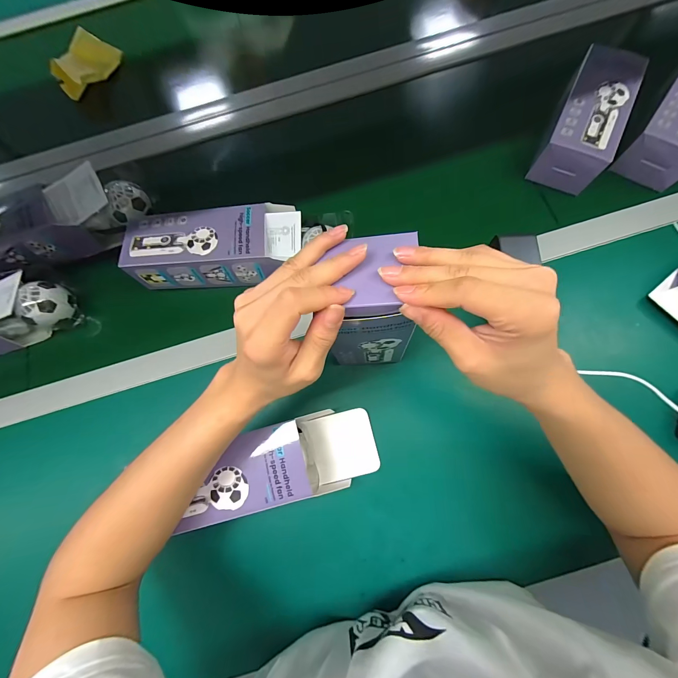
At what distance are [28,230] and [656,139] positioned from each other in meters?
0.867

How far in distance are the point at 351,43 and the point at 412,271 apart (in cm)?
152.6

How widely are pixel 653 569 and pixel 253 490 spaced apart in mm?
340

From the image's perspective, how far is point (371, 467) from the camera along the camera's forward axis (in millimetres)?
368

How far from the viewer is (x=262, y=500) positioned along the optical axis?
308 millimetres

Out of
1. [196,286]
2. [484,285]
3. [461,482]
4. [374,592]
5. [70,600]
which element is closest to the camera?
[484,285]

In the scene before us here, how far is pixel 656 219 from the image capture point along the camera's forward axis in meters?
0.528

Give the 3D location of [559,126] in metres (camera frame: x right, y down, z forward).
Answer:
(0.293, -0.283, 0.401)

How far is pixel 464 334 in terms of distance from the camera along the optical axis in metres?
0.193

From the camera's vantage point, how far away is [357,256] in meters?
0.205

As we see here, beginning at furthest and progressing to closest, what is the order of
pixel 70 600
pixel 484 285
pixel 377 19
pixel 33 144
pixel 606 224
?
pixel 377 19
pixel 33 144
pixel 606 224
pixel 70 600
pixel 484 285

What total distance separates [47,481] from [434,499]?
66.8 cm

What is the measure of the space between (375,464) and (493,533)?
15.5 cm

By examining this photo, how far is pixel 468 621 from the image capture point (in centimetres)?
24.1

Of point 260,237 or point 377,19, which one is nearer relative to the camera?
point 260,237

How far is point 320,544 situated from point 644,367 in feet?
1.480

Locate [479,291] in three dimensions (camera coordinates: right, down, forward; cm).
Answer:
(7.8, -2.6, 16.9)

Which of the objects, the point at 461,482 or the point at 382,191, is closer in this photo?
the point at 461,482

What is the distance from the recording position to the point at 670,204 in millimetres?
531

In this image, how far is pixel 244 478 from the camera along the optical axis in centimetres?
31.2

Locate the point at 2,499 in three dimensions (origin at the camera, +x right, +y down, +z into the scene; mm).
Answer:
(-562, 269, 503)

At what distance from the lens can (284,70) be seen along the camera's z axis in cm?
121.9

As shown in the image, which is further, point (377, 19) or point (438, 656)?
point (377, 19)
